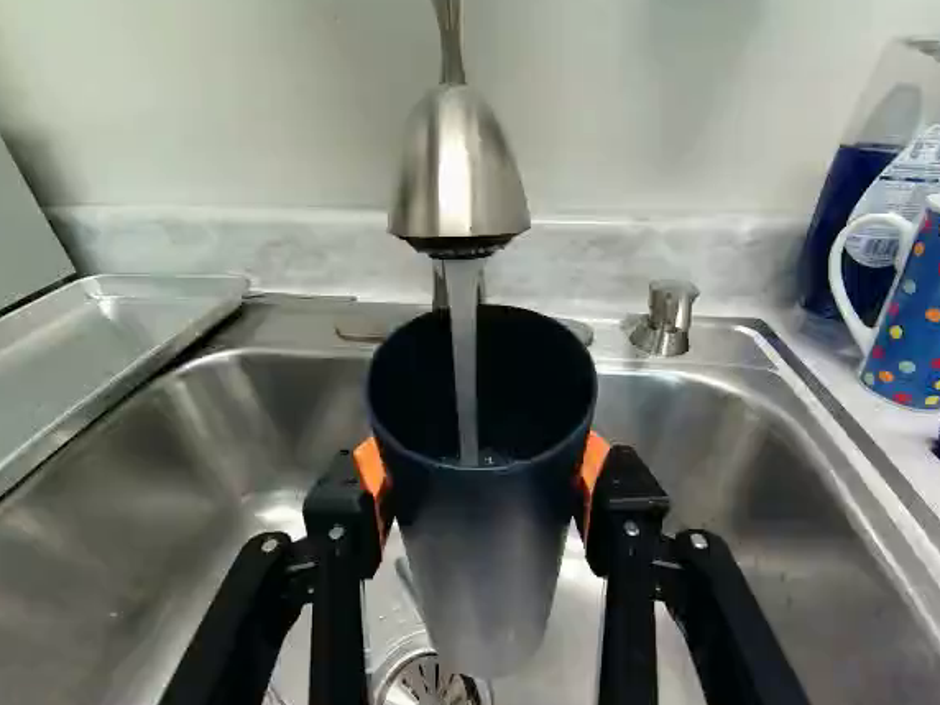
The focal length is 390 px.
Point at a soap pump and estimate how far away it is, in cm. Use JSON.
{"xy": [663, 317], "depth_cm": 35.3}
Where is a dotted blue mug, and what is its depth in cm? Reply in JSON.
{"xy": [929, 303], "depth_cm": 26.3}
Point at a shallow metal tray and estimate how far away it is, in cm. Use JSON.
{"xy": [89, 364], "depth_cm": 38.3}
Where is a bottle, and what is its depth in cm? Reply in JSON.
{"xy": [860, 198], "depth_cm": 30.5}
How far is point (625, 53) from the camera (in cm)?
34.6
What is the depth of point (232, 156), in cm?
43.7
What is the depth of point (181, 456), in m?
0.375
